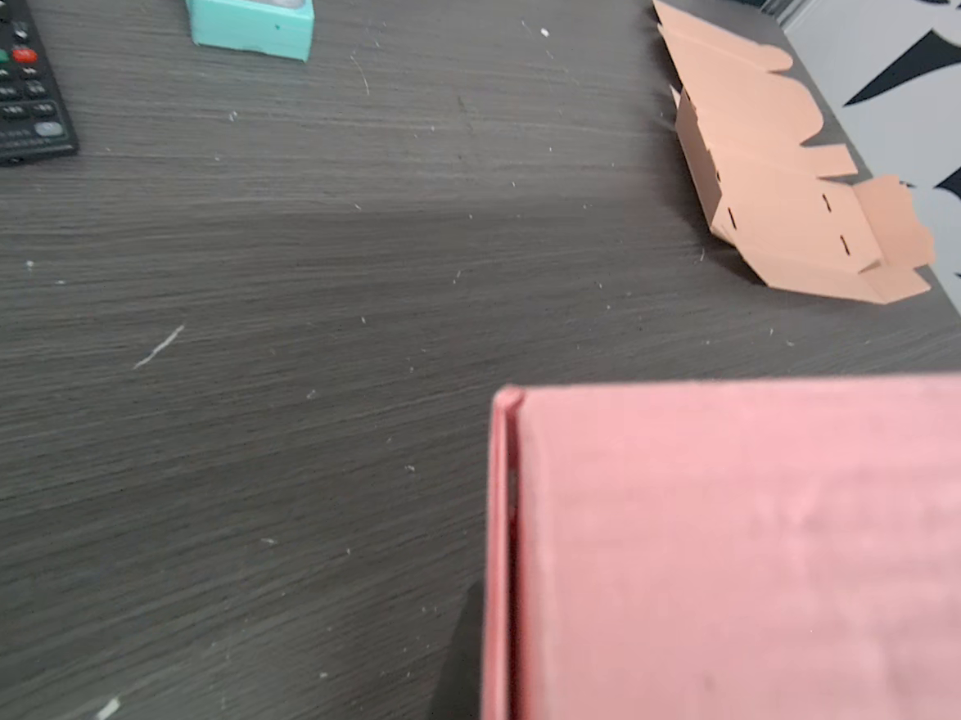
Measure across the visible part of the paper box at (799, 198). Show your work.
Actual size ≈ 27.8 cm
Edge pixels: (670, 52), (889, 301)
Size in the image = √((889 − 670)² + (301 − 52)²) = 332 px
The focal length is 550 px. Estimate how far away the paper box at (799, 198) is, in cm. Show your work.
Distance = focal length × actual size / size in the image = 550 × 27.8 / 332 = 46.1 cm
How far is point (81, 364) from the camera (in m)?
0.209
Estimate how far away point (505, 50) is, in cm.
41.4
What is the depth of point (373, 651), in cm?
20.9
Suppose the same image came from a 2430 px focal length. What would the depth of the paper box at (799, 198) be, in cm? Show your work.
Distance = focal length × actual size / size in the image = 2430 × 27.8 / 332 = 203.5 cm
